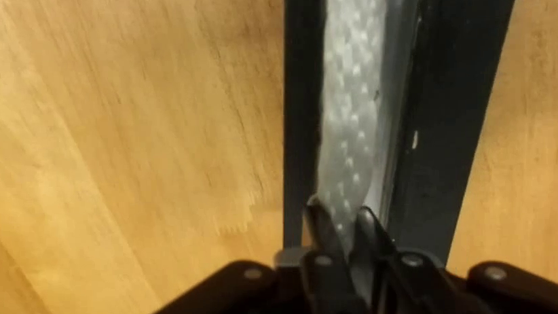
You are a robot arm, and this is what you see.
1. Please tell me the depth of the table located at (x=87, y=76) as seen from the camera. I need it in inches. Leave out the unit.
9.1
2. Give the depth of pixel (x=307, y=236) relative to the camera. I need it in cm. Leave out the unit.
16.5
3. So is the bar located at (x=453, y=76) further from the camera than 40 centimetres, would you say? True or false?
False
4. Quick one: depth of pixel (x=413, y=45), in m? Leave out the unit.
0.161
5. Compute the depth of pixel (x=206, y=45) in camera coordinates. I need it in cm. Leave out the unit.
22.3
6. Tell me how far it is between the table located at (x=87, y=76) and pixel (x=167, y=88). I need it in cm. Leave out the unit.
3.8
